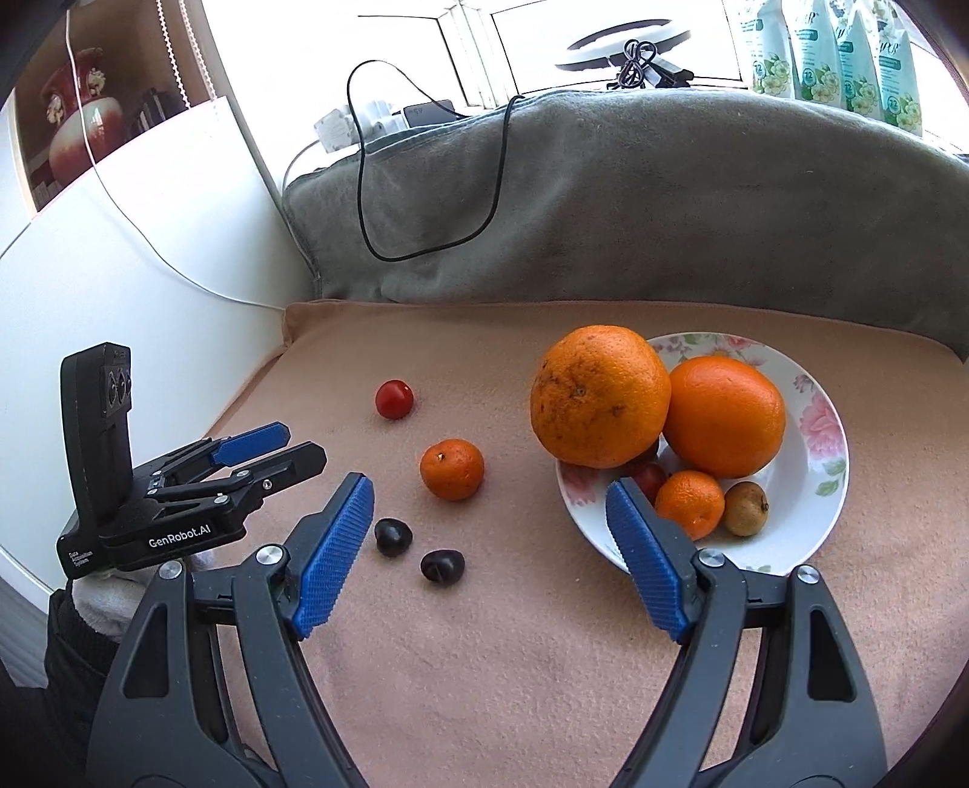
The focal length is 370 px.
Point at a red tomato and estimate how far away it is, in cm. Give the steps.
Location: (395, 400)
Edge pixels: (394, 379), (394, 420)
Size in the image = 420 − 379 = 41 px
Physical size ≈ 3.4 cm
Depth = focal length × physical size ÷ size in the image = 370 × 3.4 ÷ 41 = 30.7 cm
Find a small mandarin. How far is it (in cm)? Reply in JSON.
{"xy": [690, 504], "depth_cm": 15.0}
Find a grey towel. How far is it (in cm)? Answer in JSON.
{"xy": [635, 199], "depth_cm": 22.7}
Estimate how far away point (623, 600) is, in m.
0.156
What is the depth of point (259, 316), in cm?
43.8
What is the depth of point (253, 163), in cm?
37.1
